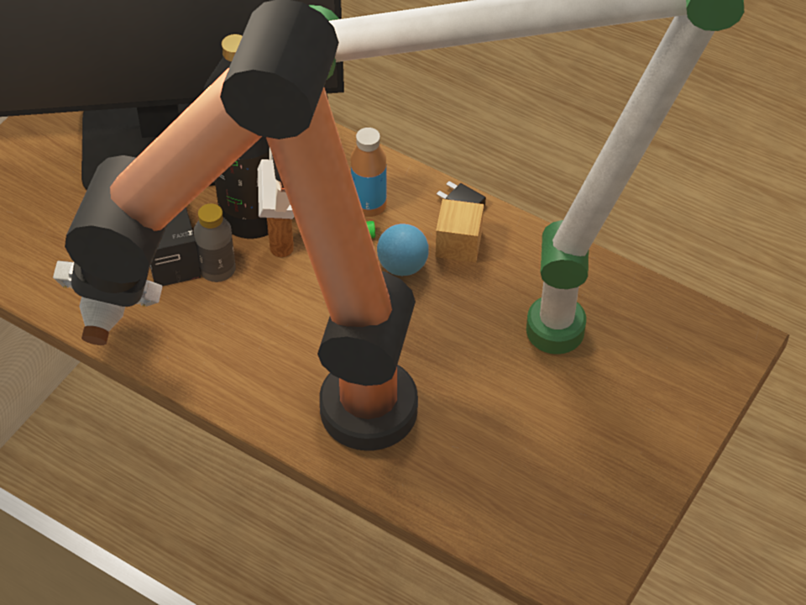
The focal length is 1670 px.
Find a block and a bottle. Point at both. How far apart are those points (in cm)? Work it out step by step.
Block: pixel (459, 230), depth ≈ 214.4 cm
Bottle: pixel (214, 244), depth ≈ 210.1 cm
Difference across the image ≈ 31.1 cm
Depth difference = 214.4 - 210.1 = 4.3 cm
Straight-line distance = √(difference across the image² + depth difference²) = √(31.1² + 4.3²) = 31.4 cm
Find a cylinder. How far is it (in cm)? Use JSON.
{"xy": [280, 236], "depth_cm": 215.1}
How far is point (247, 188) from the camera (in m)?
2.126
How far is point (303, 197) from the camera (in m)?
1.692
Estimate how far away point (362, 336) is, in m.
1.840
